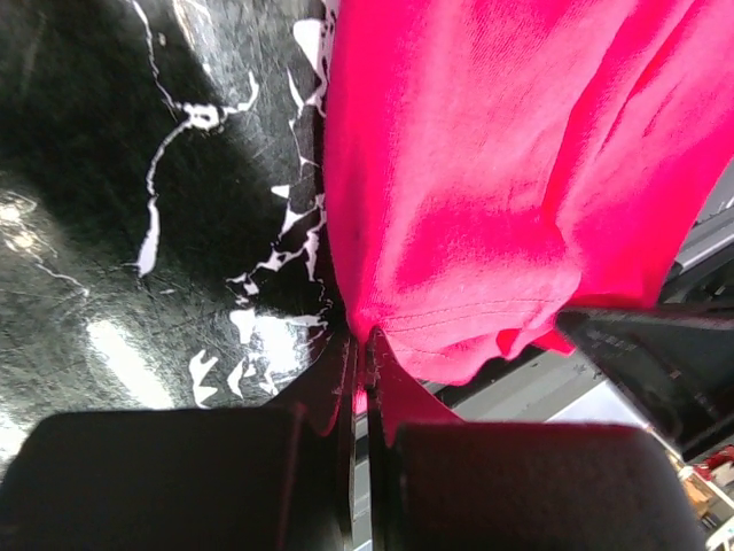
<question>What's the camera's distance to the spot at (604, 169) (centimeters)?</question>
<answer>About 17.3 centimeters</answer>
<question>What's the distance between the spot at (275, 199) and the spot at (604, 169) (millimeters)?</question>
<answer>About 133 millimeters</answer>
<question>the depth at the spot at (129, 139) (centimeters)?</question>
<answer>About 8.3 centimeters</answer>
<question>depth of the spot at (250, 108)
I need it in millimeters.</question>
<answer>About 92 millimeters</answer>
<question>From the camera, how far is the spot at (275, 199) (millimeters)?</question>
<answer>About 108 millimeters</answer>
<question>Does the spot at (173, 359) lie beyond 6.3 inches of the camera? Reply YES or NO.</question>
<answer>NO</answer>
